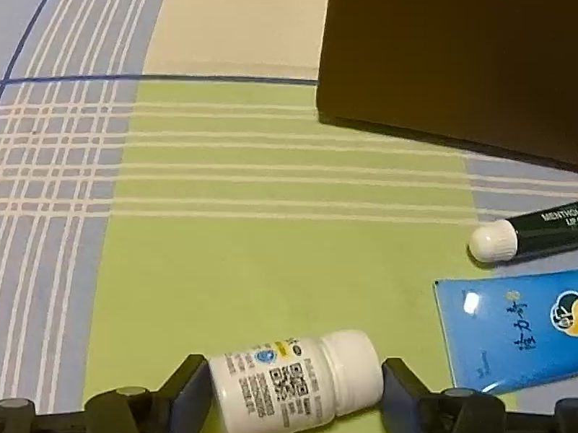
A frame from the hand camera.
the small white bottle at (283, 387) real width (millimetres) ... 26
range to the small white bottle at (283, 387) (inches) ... 5
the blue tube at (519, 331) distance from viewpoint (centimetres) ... 18
